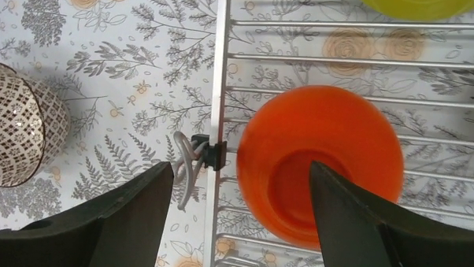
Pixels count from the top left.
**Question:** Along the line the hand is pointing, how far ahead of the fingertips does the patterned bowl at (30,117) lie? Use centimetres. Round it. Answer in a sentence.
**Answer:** To be level with the patterned bowl at (30,117), the gripper must still advance 9 centimeters.

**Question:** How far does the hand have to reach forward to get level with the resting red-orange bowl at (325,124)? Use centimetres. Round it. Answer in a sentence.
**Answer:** In the pointing direction, the distance still to close between the jaws and the resting red-orange bowl at (325,124) is 3 centimeters.

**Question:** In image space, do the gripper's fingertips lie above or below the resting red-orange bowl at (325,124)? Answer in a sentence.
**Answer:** In the picture, the gripper's fingertips are below the resting red-orange bowl at (325,124).

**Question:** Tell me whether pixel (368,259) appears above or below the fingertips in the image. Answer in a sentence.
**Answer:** Pixel (368,259) appears below the fingertips in the image.

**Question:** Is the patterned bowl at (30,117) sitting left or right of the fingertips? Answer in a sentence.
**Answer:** To line up with the patterned bowl at (30,117), the gripper must shift left.

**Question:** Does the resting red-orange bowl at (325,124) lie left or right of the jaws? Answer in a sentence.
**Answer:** To bring the tool in line with the resting red-orange bowl at (325,124), nudge it right.

